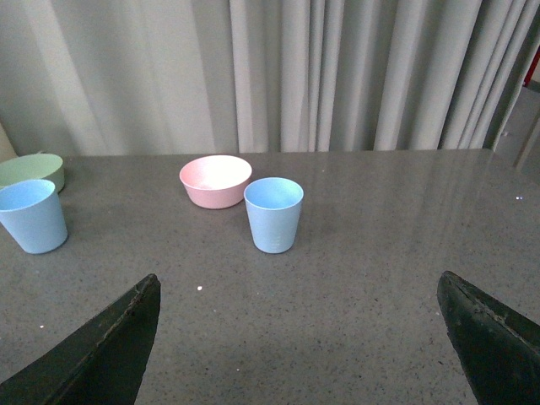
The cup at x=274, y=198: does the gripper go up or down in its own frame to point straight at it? down
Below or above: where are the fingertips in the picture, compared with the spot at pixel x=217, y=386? above
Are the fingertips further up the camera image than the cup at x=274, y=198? no
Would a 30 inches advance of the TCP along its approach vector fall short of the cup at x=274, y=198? no
